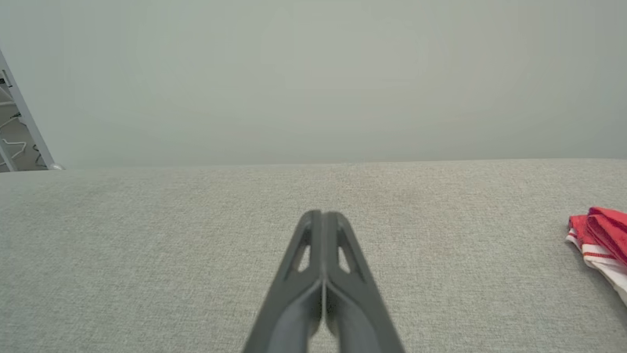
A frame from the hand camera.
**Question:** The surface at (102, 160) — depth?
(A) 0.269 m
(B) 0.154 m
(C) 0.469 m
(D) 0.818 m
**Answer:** D

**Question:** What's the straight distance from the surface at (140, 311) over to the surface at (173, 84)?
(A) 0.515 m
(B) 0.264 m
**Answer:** A

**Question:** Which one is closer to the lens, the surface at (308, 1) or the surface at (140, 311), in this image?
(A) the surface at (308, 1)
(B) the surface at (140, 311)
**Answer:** B

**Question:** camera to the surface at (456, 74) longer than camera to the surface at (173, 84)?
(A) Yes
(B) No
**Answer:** B

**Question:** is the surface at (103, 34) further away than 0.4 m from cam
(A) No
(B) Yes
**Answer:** B

